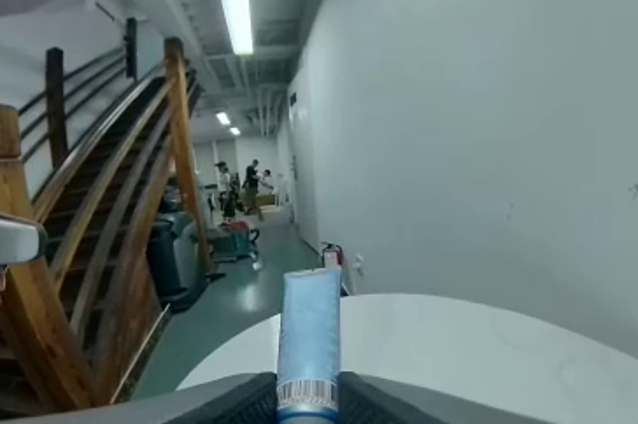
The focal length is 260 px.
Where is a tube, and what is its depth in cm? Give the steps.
Position in the image: (307, 339)
Endpoints: (277, 364), (338, 365)
Size in pixels = √((338 − 277)² + (365 − 364)²) = 61 px
True size ≈ 2.7 cm
Distance from the camera = focal length × true size ÷ size in pixels = 260 × 2.7 ÷ 61 = 11.5 cm
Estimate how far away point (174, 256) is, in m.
1.949
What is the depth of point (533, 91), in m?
0.366
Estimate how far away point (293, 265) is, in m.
2.932
